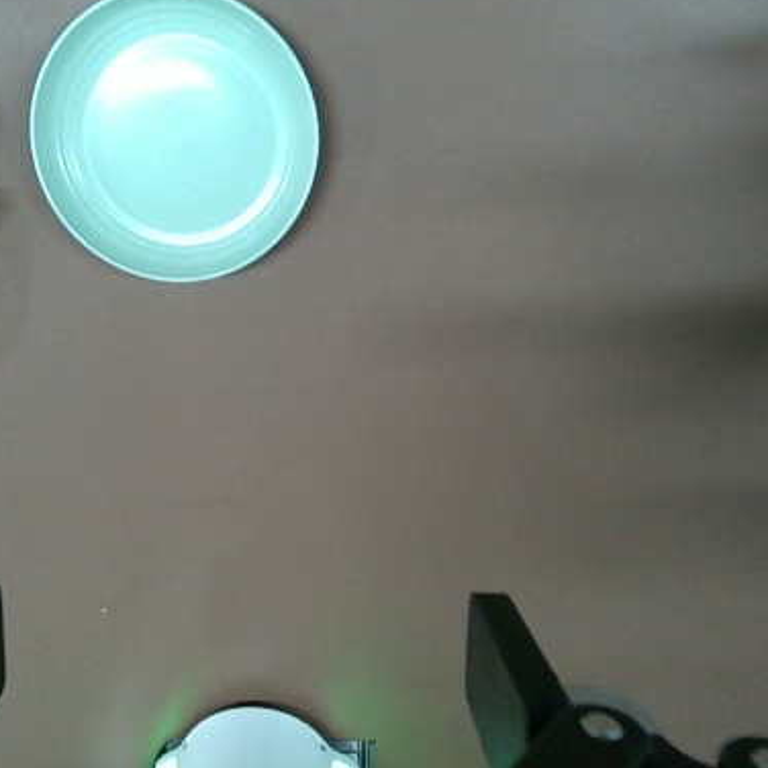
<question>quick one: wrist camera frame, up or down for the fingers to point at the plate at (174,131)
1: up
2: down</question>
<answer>1</answer>
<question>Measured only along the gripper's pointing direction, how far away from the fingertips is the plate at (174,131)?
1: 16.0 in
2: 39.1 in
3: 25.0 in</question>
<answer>1</answer>
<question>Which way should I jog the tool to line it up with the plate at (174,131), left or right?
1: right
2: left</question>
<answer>2</answer>
